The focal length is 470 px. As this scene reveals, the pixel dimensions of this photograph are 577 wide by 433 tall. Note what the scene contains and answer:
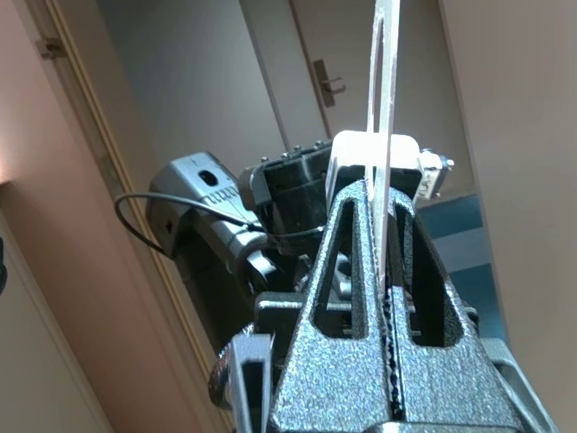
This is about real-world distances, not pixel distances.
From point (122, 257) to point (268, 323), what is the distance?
1.199m

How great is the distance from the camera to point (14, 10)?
45.59 inches

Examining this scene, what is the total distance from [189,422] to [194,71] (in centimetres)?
277.6

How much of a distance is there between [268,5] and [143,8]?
926 millimetres

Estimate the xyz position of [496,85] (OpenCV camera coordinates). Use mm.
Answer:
(368, -231, 805)

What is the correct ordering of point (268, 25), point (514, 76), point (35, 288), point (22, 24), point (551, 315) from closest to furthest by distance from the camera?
1. point (514, 76)
2. point (551, 315)
3. point (22, 24)
4. point (35, 288)
5. point (268, 25)

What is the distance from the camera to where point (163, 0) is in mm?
3502

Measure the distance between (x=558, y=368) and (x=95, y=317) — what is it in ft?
4.004

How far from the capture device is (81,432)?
145.3 cm

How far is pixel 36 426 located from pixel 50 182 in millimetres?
663

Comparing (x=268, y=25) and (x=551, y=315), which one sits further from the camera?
(x=268, y=25)

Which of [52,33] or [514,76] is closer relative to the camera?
[514,76]

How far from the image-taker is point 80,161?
1.254 m

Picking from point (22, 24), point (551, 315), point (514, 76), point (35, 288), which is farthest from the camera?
point (35, 288)

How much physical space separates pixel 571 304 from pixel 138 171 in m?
1.100

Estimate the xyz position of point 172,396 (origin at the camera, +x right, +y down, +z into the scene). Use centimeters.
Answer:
(-35.3, 55.6, 146.9)

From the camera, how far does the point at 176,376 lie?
144.1 cm

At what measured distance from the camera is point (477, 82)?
90.0 cm

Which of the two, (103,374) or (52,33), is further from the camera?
(103,374)

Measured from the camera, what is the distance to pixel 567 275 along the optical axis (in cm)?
71.2

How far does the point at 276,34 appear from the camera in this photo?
375.4 centimetres

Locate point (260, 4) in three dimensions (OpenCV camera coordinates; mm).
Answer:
(-207, -1654, 3724)

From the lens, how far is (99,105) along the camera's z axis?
125.2 cm
